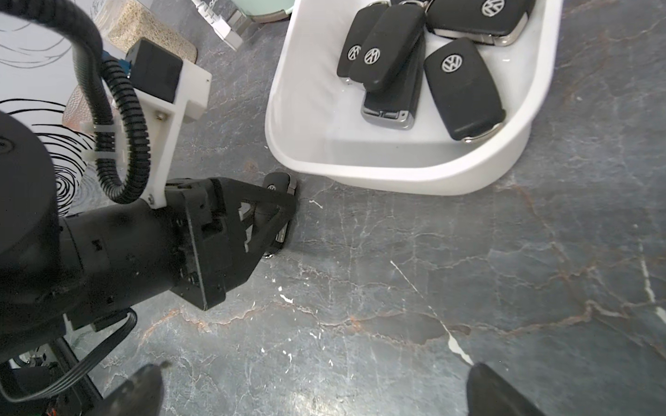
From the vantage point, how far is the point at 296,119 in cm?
23.3

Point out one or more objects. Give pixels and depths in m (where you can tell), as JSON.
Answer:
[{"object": "white storage box", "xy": [409, 183], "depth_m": 0.153}, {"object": "car key", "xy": [282, 183]}]

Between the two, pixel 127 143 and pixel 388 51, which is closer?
pixel 127 143

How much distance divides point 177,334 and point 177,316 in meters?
0.016

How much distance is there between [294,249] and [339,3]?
0.642ft

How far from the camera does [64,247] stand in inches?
5.55

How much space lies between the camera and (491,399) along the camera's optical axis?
8.7 cm

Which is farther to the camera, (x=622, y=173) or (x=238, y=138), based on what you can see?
(x=238, y=138)

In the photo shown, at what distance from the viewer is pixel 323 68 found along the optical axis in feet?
0.827

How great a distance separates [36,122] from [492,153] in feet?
2.557

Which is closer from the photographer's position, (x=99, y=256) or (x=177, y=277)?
(x=99, y=256)

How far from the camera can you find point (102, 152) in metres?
0.142

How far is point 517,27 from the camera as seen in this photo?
192mm

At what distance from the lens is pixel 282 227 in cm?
24.3

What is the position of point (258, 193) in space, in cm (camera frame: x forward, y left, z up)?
(21.4, 5.3, 1.0)

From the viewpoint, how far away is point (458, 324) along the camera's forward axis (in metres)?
0.181

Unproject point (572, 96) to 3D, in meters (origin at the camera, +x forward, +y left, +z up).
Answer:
(0.180, -0.134, 0.059)

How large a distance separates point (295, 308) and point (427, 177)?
5.81 inches
